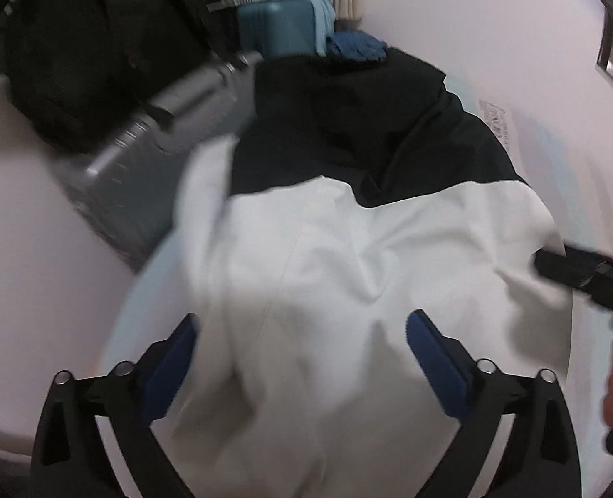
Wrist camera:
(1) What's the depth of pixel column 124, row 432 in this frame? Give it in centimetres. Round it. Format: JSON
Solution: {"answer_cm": 4}
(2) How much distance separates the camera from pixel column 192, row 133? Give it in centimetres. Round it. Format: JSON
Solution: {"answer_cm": 26}
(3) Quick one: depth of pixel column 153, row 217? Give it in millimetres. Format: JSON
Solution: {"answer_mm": 270}
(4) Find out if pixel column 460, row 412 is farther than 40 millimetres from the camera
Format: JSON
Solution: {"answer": true}
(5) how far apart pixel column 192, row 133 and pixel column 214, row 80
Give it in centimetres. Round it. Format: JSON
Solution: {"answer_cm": 8}
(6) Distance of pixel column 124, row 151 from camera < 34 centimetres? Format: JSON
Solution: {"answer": true}
